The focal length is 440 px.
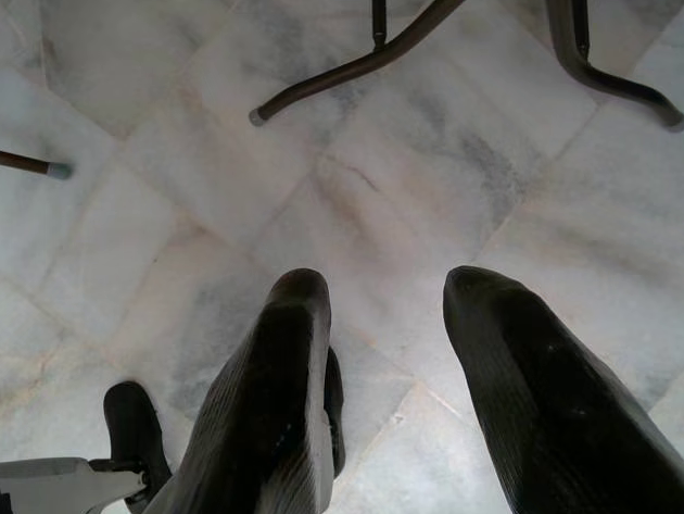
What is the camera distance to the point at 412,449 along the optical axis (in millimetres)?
640

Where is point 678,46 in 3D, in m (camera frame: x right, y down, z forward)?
(0.508, -0.319, 0.658)

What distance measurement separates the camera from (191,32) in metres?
0.736

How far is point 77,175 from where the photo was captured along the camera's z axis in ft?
2.358

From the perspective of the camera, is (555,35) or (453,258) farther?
(453,258)

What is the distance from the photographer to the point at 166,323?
0.682 m

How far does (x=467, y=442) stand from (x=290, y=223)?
418 millimetres

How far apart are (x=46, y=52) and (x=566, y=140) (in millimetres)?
893

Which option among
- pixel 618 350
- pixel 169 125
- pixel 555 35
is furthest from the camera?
pixel 169 125

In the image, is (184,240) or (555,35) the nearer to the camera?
(555,35)

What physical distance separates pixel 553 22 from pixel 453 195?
28.5 cm

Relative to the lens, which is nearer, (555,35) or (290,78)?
(555,35)

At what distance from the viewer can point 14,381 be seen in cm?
69.3

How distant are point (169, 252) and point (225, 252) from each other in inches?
3.56

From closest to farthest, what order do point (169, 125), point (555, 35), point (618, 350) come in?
1. point (555, 35)
2. point (618, 350)
3. point (169, 125)

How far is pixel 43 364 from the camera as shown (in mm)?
692

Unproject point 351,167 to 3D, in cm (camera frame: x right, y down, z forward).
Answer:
(1.4, -13.8, 68.0)

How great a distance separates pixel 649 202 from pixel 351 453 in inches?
22.79

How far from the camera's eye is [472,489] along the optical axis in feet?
2.070

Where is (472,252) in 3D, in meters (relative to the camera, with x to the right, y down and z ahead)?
(0.197, -0.006, 0.656)

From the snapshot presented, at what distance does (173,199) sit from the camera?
0.700 meters

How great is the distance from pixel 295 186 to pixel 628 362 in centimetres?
55.8

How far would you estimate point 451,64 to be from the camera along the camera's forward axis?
0.678m
